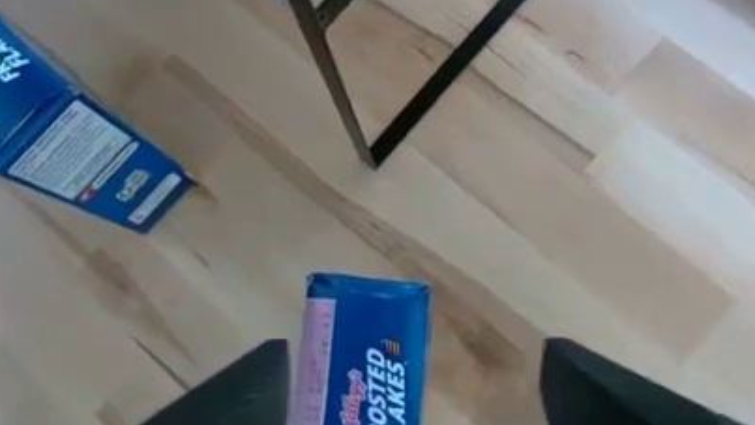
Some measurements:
- Determine how far the end effector tips are from the small blue printed-cardboard cereal box at 362,390. A rough figure will do.
- 8 cm
